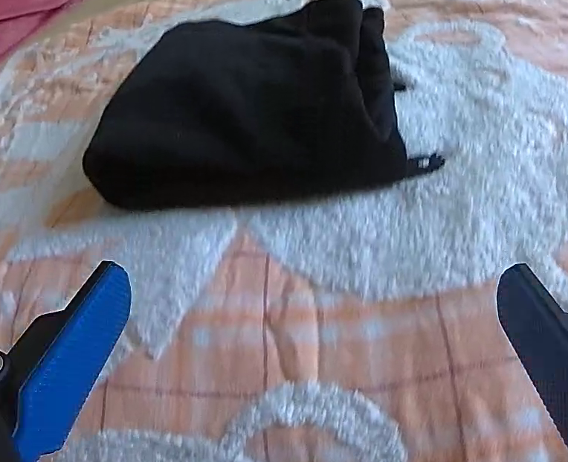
The distance from the camera to pixel [69, 235] comes out to 28.0 centimetres.
Pixel [100, 220] sits 28.5 centimetres from the camera.
Of pixel [308, 402] and pixel [15, 161], the one in front from the camera's view is pixel [308, 402].
The scene depth at pixel [31, 239] is 28.7 centimetres.
